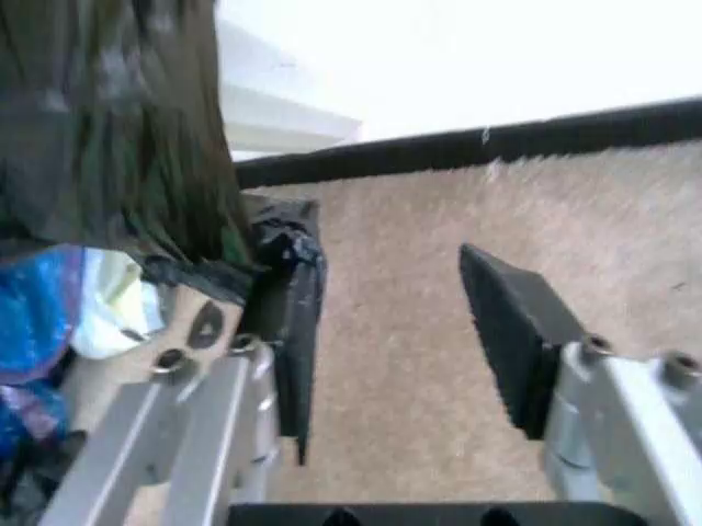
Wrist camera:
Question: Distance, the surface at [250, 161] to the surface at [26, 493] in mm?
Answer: About 493 millimeters.

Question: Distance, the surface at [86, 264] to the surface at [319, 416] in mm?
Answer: About 409 millimeters.

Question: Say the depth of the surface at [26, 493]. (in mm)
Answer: About 502 millimeters.

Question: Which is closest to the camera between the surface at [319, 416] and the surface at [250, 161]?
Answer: The surface at [319, 416].

